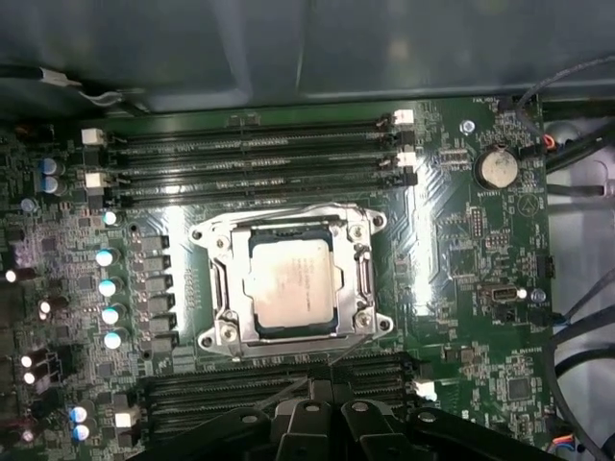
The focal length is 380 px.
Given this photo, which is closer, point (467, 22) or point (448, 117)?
point (467, 22)

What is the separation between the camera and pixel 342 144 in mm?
200

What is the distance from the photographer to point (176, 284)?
0.199 metres

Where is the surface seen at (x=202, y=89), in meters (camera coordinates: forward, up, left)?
(0.181, 0.070, 0.050)

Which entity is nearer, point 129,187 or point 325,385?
point 325,385

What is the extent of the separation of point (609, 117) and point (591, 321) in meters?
0.131

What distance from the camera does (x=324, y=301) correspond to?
0.646 feet

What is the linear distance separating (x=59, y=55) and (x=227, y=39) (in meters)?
0.062

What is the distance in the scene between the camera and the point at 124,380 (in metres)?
0.200

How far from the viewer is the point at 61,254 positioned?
0.639 ft

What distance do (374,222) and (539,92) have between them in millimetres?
117

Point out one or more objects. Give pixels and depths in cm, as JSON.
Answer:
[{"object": "cpu", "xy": [288, 280], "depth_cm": 19.5}, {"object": "green motherboard", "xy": [461, 288], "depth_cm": 21.0}]

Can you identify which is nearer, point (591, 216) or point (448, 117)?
point (448, 117)

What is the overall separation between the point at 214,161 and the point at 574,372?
0.811ft

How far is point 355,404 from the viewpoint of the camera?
0.117 metres

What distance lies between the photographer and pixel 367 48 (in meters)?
0.143

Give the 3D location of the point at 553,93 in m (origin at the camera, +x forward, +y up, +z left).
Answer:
(0.212, 0.080, -0.139)

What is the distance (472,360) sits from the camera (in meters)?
0.211
